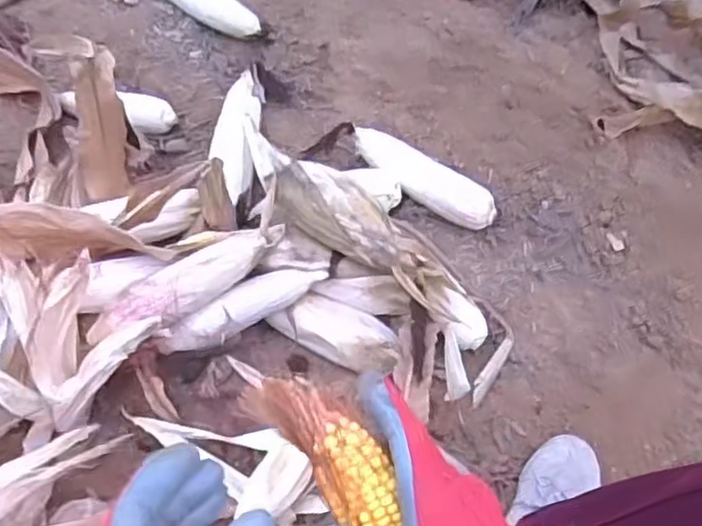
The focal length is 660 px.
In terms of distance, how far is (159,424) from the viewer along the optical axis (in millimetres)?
697

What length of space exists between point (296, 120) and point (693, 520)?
717 mm

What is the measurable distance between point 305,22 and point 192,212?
34.5 cm

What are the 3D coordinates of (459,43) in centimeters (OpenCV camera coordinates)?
(15.3, -30.8, 95.3)

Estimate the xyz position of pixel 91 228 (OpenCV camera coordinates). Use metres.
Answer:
(-0.291, -0.037, 0.758)

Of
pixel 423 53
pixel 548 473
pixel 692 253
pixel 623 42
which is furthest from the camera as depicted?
pixel 623 42

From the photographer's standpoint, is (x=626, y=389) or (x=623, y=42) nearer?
(x=626, y=389)

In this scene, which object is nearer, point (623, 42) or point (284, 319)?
point (284, 319)

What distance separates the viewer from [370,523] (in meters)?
0.36

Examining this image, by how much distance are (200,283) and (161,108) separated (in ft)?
1.17

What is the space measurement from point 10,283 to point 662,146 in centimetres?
84.1

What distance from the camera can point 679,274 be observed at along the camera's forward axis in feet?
2.57

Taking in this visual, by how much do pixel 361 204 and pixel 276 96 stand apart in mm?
285

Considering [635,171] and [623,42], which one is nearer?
[635,171]

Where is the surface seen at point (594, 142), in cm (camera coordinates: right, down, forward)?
(30.3, -14.9, 82.7)

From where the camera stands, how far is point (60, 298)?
69.1 cm

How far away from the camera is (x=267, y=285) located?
77.4 centimetres

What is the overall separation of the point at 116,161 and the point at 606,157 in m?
0.61

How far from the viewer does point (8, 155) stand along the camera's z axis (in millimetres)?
1009

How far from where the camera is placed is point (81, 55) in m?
0.77

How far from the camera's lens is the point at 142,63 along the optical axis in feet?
3.36

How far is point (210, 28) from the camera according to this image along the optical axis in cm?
101.8

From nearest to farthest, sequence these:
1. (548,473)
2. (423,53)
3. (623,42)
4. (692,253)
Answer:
(548,473) → (692,253) → (423,53) → (623,42)
